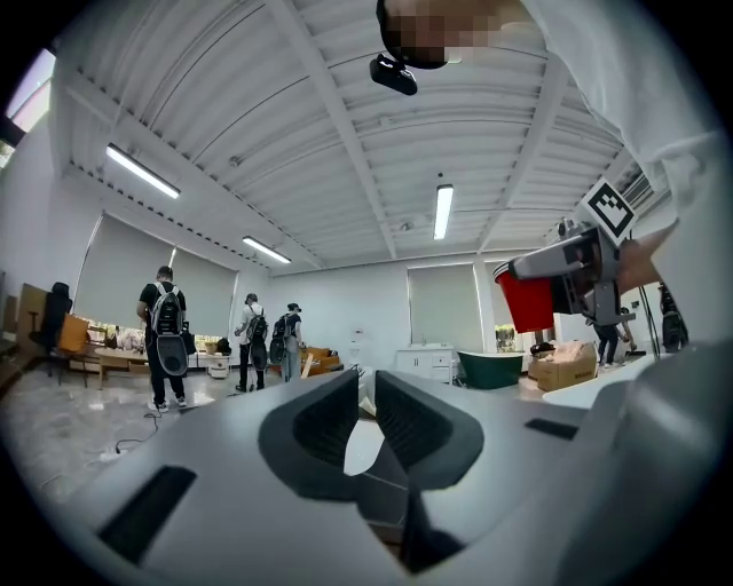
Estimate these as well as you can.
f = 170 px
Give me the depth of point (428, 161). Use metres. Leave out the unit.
1.654
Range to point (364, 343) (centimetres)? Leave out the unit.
362.7
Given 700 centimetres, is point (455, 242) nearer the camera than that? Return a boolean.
True
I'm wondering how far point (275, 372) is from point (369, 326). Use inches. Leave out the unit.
98.4
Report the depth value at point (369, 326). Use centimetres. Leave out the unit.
384.6
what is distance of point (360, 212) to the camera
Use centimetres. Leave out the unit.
259.6
